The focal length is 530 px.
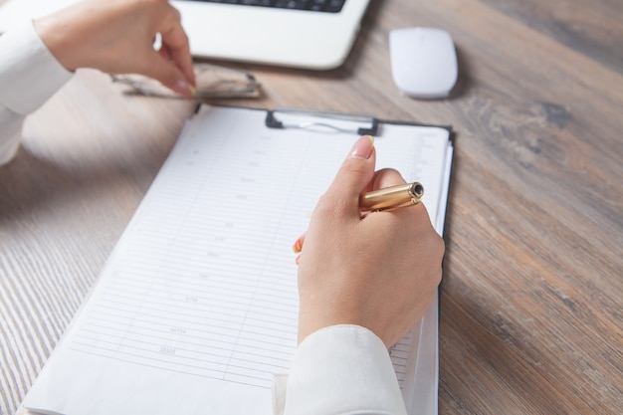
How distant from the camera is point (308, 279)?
429 millimetres

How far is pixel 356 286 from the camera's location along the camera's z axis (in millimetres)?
419

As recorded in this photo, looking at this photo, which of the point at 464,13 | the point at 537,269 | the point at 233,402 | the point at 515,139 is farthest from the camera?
the point at 464,13

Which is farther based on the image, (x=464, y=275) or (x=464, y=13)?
(x=464, y=13)

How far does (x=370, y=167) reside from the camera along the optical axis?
0.47 metres

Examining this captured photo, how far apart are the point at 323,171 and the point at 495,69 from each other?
0.29 metres

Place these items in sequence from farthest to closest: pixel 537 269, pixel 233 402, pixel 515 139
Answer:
pixel 515 139, pixel 537 269, pixel 233 402

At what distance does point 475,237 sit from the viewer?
53cm

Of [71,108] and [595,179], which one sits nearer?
[595,179]

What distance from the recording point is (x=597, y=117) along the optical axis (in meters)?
0.63

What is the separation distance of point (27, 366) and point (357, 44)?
572 millimetres

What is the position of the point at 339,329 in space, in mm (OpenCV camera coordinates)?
(21, 91, 396)

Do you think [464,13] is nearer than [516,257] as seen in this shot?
No

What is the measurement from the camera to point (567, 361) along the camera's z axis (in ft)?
1.44

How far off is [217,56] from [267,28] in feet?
0.27

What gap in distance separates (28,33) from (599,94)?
2.26ft

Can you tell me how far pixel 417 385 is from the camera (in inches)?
17.0

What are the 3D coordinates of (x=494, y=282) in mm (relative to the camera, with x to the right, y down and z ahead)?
(169, 69, 494)

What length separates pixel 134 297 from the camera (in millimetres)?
500

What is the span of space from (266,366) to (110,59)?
0.43m

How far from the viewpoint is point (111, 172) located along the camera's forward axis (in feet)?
2.07

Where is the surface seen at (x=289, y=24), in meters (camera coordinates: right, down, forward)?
(-0.03, -0.26, 0.76)

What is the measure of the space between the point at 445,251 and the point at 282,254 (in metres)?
0.16
